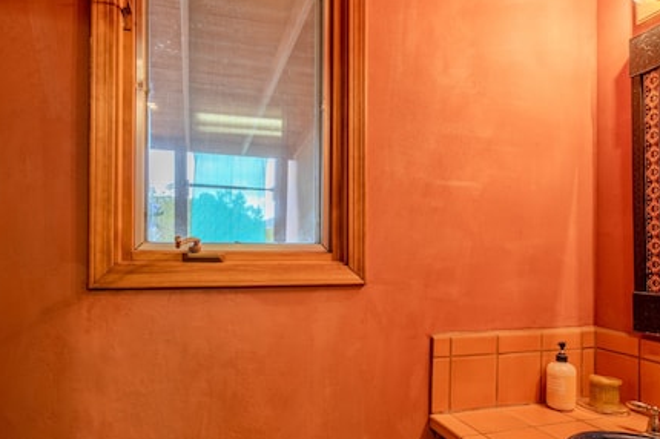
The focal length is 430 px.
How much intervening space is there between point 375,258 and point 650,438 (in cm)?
81

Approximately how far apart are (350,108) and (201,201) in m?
0.49

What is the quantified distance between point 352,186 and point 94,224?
2.11 ft

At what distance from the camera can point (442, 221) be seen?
1.27 m

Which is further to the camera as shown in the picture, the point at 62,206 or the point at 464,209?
the point at 464,209

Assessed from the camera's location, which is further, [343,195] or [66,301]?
[343,195]

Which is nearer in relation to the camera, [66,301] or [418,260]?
[66,301]

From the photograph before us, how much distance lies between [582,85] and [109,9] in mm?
1403

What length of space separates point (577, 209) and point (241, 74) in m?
1.14

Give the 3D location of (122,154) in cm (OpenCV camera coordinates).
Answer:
(-50, -16, 105)

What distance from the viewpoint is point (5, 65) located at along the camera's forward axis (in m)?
0.99

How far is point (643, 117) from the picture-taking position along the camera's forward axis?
4.21ft

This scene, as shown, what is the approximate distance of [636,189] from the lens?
50.8 inches

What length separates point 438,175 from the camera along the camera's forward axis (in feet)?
4.18

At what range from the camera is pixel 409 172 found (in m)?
1.25

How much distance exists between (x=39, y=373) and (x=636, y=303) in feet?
5.28

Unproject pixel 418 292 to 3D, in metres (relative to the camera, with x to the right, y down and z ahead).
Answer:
(0.25, 0.21, 1.24)

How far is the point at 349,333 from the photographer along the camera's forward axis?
3.85ft

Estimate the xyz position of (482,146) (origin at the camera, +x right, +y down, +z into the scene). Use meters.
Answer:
(0.46, -0.22, 1.32)

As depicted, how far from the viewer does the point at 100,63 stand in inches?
40.0

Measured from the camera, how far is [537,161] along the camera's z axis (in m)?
1.38
